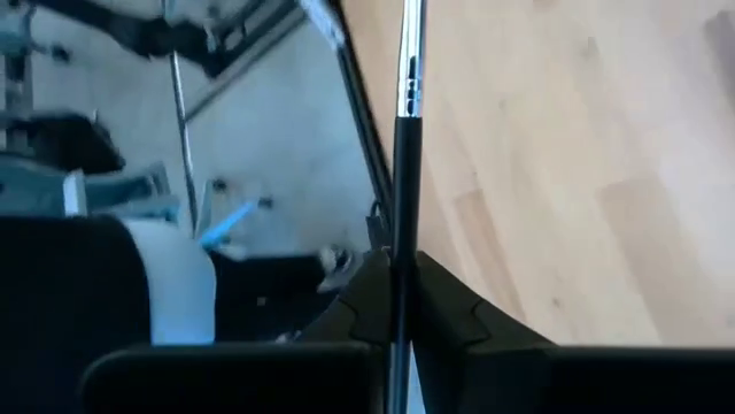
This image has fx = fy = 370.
**In the actual world, the spot at pixel (376, 87) is how far from the spot at pixel (725, 224)?**
about 364 mm

**How do the spot at pixel (404, 206) and the spot at pixel (232, 192) compare, which is closer to the camera?**
the spot at pixel (404, 206)

**I want to know how far the spot at pixel (376, 87) is from the camera.**
about 477 mm

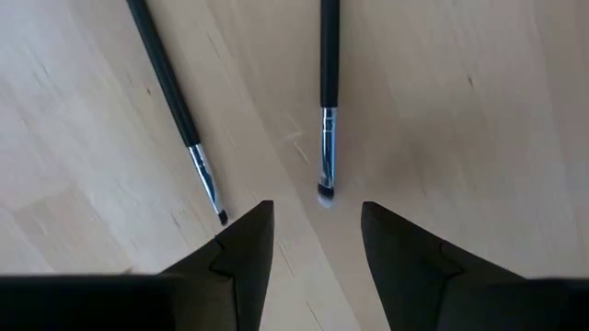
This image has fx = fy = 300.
**In the actual world, the spot at pixel (62, 149) is how far from the spot at pixel (178, 239)?**
about 65 mm

**How do the spot at pixel (178, 239) and the spot at pixel (332, 154) compare, which is closer to the camera?**
the spot at pixel (332, 154)

**I want to know how far the spot at pixel (421, 284) is from the camera.**
about 67 mm

